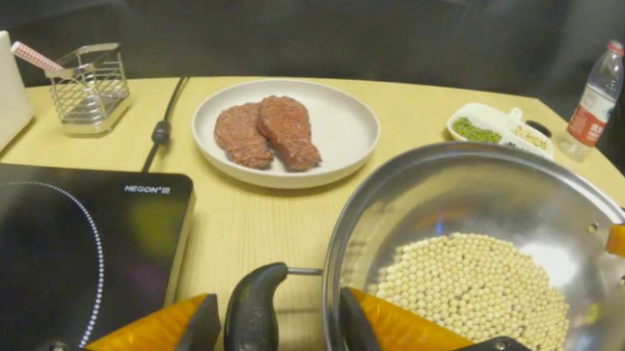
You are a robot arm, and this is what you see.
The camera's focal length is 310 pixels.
Measure the steel pot at 484,196 to the surface at 40,16, straight line. Use centimeters. Leave out the unit.
78.5
What is the depth value of the steel pot at 484,196 in centimeters? Leave out the unit.
25.4
Need to know the nearer one: the surface at 363,216 or the surface at 343,135.
surface at 363,216
Any idea how far the surface at 388,121 is from the surface at 343,135 in centimeters? Leave out the unit.
8.8
Need depth of the surface at 142,63 from the camera. Use centimeters. Leave out the unit.
48.9
